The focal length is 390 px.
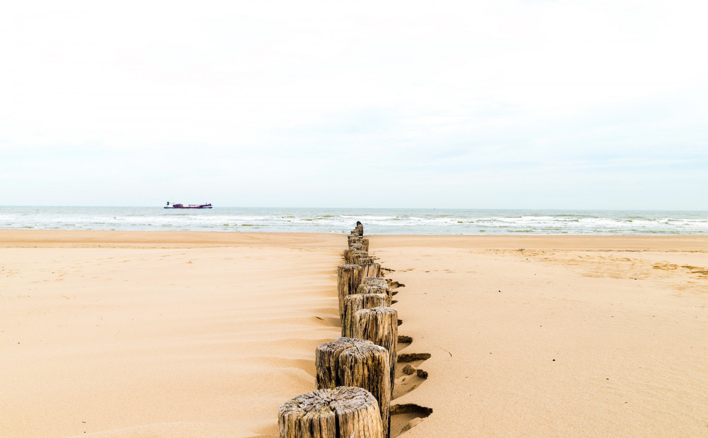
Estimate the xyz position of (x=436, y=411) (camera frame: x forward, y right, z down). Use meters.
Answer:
(2.16, 0.45, 1.07)

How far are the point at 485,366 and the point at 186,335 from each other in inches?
102

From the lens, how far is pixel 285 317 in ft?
13.4

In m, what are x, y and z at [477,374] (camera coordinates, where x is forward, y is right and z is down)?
(2.62, 0.83, 1.04)

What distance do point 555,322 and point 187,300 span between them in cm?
424

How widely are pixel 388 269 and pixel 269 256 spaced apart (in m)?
3.70

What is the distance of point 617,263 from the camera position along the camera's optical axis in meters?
8.28

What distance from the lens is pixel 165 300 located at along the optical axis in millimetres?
4949

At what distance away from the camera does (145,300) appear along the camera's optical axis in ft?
16.2

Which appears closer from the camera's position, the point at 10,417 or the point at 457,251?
the point at 10,417

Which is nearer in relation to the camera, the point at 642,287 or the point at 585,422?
the point at 585,422

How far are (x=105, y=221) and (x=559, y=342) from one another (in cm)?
3505

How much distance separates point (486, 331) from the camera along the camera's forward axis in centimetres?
351

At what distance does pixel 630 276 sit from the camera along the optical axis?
646 cm

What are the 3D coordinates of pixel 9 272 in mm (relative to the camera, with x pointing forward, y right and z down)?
(6980, -6156, 961)

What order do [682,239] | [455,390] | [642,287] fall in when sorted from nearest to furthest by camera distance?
[455,390] → [642,287] → [682,239]

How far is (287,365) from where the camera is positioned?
286 centimetres

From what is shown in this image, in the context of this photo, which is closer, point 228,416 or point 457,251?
point 228,416

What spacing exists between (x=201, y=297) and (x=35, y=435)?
3.17 m

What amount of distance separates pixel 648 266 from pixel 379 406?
26.9 feet

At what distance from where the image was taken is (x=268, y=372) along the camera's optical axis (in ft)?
8.77

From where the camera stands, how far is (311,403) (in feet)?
4.10

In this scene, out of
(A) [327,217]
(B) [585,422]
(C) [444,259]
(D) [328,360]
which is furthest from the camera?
(A) [327,217]
